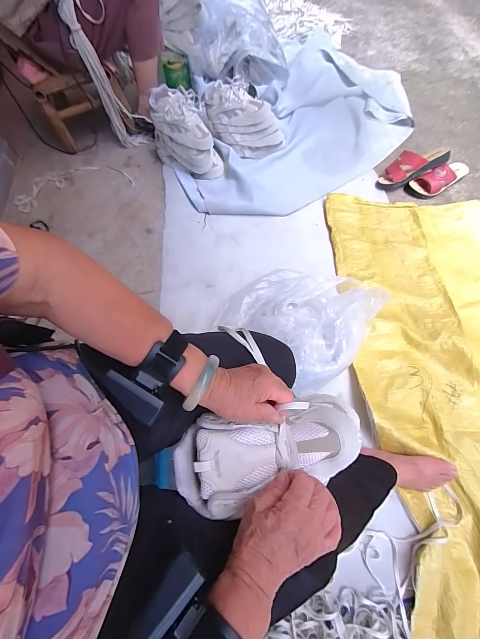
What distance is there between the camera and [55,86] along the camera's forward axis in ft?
3.33

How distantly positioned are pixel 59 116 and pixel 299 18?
4.244ft

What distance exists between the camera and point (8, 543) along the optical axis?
0.566 ft

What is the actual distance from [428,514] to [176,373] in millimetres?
680

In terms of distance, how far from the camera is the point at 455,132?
3.905 feet

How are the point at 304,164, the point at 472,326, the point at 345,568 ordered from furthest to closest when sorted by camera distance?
the point at 304,164 → the point at 472,326 → the point at 345,568

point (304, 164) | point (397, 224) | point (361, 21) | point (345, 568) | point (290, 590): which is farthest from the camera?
point (361, 21)

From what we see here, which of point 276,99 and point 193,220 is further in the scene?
point 276,99

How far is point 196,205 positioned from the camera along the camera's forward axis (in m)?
1.02

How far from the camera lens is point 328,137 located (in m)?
1.14

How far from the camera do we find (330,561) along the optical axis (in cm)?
36.1

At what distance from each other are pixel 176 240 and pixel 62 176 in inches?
22.02

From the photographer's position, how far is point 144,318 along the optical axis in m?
0.30

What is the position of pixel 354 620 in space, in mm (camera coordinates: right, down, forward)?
(220, 577, 563)

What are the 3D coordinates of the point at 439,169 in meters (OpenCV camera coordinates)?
(0.679, -0.512, 0.987)

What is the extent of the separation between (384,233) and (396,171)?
0.25 meters

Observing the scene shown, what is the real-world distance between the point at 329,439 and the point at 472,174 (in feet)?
4.10

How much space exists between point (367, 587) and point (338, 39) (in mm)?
2113

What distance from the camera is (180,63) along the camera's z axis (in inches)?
43.41

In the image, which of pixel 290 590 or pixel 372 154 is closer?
pixel 290 590

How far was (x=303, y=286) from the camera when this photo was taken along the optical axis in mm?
740

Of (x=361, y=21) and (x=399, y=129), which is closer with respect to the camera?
(x=399, y=129)

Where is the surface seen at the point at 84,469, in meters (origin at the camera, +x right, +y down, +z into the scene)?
(-0.141, 0.136, 0.272)
